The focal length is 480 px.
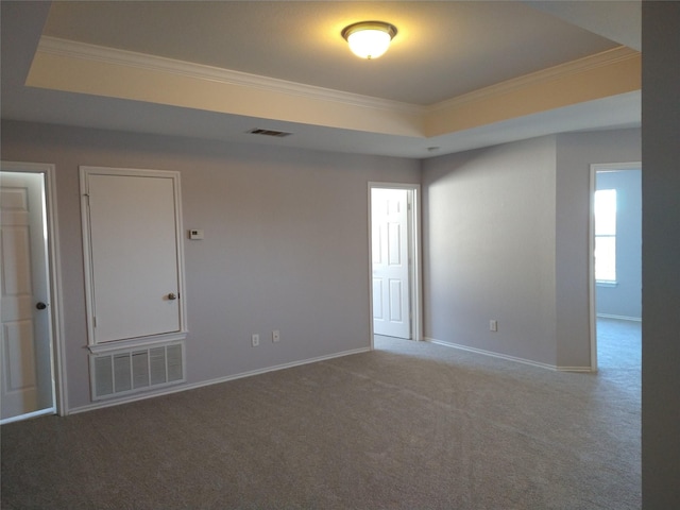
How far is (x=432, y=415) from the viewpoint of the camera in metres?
3.67

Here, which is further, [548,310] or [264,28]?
[548,310]

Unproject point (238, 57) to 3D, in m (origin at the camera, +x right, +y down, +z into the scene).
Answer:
(-0.69, -1.34, 3.23)

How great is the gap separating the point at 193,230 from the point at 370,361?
2.33m

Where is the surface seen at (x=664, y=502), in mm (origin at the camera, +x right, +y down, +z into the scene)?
(1067, 812, 1566)

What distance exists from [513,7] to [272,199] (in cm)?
296

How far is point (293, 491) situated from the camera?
2670mm

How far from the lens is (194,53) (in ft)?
10.3

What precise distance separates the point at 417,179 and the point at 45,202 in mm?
4036

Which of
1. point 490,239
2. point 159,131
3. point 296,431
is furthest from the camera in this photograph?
point 490,239

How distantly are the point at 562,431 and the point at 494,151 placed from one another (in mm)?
3018

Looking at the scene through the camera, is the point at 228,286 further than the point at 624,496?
Yes

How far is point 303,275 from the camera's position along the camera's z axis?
516 cm

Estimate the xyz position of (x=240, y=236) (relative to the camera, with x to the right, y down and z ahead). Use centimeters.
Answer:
(-98, -18, 472)

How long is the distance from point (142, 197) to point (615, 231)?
6.94 metres

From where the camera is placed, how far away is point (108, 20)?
2.63 meters

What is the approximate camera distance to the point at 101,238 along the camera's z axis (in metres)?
3.99

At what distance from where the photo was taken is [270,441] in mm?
3299

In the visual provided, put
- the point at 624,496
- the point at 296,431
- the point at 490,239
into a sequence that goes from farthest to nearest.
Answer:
1. the point at 490,239
2. the point at 296,431
3. the point at 624,496

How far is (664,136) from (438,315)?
15.1 ft

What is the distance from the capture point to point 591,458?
295 centimetres

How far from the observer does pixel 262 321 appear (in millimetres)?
4891
